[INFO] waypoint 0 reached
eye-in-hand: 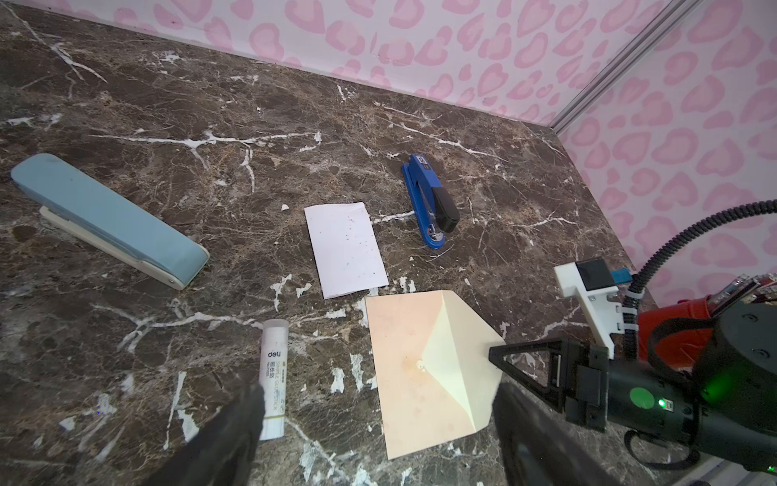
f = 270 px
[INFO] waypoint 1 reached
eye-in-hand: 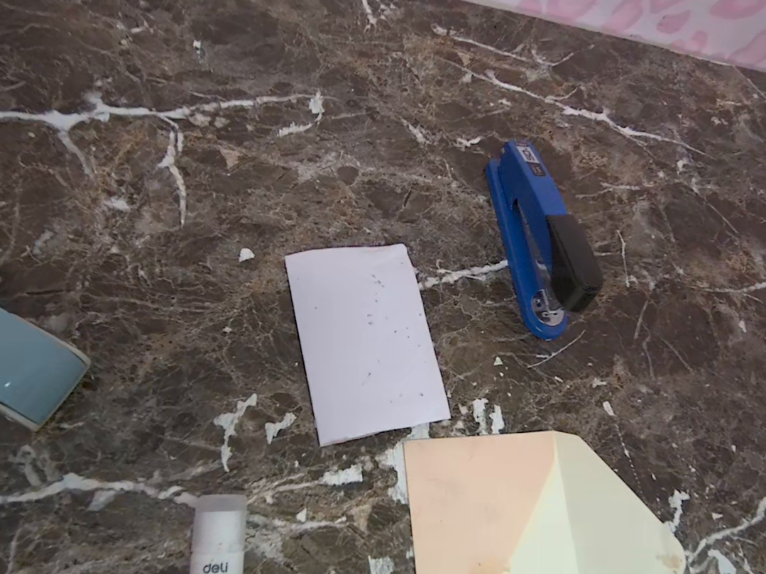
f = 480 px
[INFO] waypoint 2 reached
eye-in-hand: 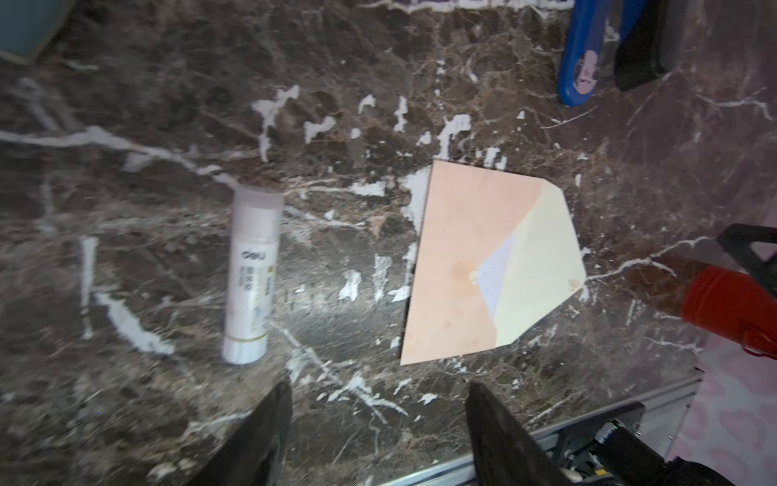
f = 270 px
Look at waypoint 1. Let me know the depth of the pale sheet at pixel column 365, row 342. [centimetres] 31.3 cm.
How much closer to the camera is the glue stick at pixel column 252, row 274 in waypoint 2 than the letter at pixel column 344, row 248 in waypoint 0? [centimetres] 20.9 cm.
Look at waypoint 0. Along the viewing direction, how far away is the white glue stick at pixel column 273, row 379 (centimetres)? 25.3 cm.
